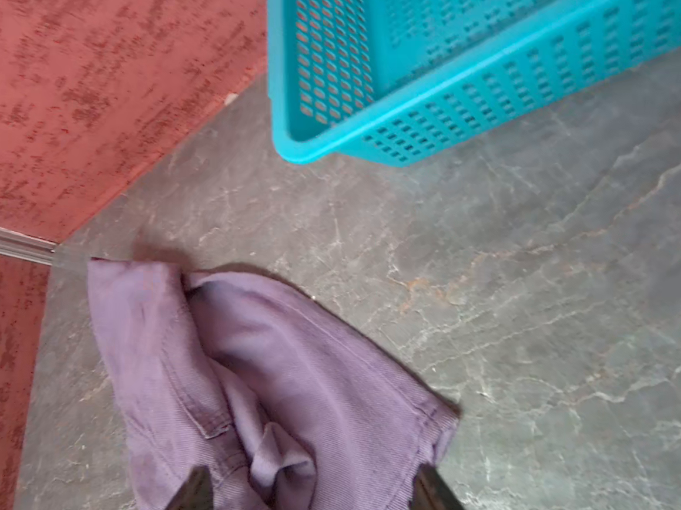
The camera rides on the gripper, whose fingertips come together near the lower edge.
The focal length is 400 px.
| the teal perforated basket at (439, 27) sideways correction (millimetres) | right by 107 |
| vertical aim offset for the teal perforated basket, gripper frame (millimetres) | up by 109 |
| the cloth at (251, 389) lateral offset from jaws (millimetres) | left by 52 |
| distance camera to the teal perforated basket (millimetres) | 326 |
